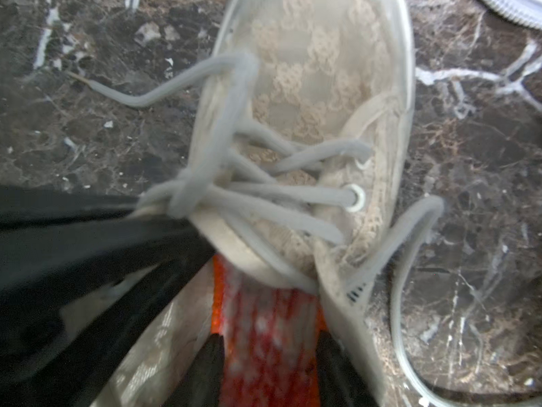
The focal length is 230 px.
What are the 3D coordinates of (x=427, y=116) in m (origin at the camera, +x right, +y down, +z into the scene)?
(0.089, -0.046, 0.134)

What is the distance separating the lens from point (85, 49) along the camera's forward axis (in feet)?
0.489

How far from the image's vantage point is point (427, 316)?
13.1 cm

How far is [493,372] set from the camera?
128mm

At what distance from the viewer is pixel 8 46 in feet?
0.501

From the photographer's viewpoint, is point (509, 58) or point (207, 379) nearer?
point (207, 379)

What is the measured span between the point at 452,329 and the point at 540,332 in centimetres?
4.5

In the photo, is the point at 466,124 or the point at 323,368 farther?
the point at 466,124

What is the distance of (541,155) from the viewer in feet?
0.423

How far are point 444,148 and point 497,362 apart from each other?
0.377ft

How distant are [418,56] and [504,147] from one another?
0.067 metres

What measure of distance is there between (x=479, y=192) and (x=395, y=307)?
7.7 cm

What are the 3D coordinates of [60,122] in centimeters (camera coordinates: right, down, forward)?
(-13.7, -4.9, 14.9)

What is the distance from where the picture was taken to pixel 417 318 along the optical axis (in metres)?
0.131

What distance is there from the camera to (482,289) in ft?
0.424

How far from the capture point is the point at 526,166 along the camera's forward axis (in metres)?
0.129

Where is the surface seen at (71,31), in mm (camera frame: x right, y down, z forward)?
(-129, -104, 150)

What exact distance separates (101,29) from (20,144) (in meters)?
0.089

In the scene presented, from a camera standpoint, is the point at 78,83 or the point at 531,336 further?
the point at 78,83

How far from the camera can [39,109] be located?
150 millimetres

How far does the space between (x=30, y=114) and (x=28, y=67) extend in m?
0.029

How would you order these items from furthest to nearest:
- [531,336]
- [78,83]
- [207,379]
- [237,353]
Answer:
1. [78,83]
2. [531,336]
3. [237,353]
4. [207,379]

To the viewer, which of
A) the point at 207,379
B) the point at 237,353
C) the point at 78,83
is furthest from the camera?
the point at 78,83
